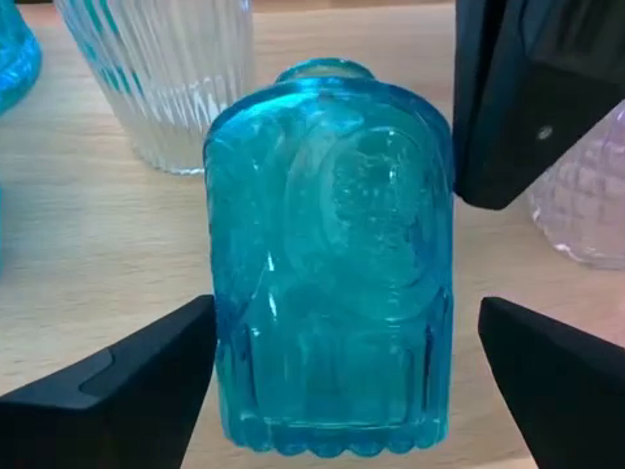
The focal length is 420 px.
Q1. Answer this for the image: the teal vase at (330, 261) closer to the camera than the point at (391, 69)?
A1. Yes.

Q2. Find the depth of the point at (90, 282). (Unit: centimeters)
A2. 14.5

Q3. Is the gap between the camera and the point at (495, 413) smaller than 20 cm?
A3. Yes.

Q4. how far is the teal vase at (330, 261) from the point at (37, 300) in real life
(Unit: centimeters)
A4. 11.2

